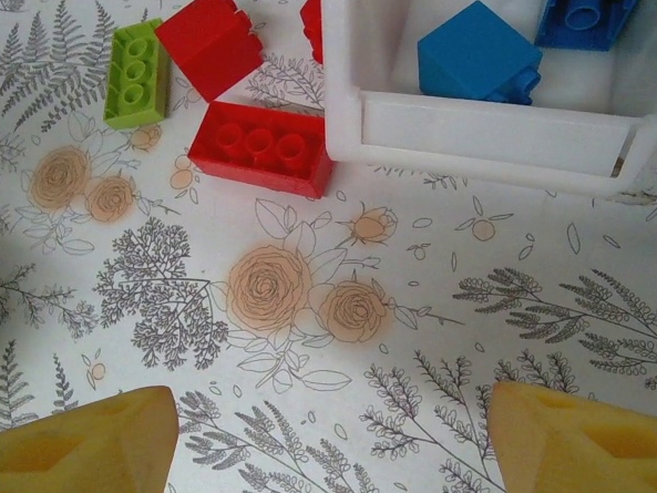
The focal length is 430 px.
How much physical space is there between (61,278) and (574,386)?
243mm

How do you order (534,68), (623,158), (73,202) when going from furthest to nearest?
1. (73,202)
2. (534,68)
3. (623,158)

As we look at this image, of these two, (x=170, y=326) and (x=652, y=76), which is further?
(x=170, y=326)

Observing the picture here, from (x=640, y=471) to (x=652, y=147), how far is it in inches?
4.61

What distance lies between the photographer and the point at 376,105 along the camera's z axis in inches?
6.37

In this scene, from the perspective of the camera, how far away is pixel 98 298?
0.216m

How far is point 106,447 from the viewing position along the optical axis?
0.067 m

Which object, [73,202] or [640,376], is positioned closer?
[640,376]

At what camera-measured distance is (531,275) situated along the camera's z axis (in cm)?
17.4

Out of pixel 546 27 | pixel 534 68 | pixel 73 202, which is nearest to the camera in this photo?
pixel 534 68

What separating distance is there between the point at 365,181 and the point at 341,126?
0.039 metres

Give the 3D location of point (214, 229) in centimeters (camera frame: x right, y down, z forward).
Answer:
(-5.6, -0.8, 21.3)

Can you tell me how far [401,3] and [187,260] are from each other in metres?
0.162

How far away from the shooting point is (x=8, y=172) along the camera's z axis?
25.6 centimetres

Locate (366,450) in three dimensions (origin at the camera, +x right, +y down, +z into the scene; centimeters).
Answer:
(1.5, 8.0, 16.9)

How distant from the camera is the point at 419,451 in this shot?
0.540ft

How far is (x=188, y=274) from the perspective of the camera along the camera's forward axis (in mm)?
209

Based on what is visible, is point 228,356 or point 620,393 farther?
point 228,356

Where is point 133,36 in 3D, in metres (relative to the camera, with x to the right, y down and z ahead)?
(-0.116, -0.125, 0.252)

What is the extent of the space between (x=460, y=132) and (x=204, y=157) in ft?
0.373

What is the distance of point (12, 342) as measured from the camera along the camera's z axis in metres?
0.220

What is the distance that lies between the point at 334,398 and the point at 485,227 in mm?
96

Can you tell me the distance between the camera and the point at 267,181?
0.644 ft
